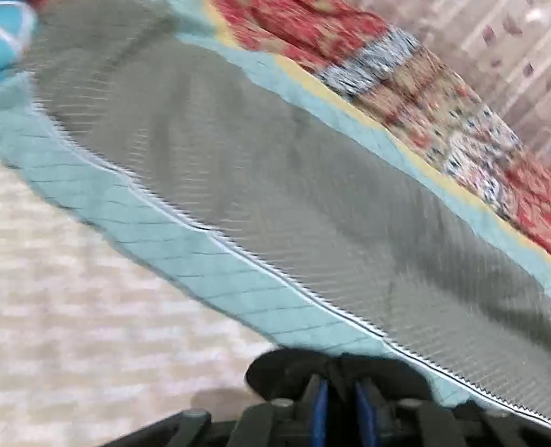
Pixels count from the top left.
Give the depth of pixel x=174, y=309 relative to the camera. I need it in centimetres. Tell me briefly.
35 centimeters.
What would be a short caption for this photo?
Gripper over layered patterned fabrics
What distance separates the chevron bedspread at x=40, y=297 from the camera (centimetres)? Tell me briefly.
Roughly 31 centimeters.
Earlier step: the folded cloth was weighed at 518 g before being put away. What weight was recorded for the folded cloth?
518 g
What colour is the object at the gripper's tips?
It is black.
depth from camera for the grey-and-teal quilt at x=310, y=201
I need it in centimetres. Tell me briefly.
Close to 52 centimeters.
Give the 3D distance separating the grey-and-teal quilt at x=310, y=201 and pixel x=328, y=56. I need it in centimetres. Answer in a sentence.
They're about 38 centimeters apart.
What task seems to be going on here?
The gripper seems to be handling something dark above spread-out bedding, though the exact task isn't clear.
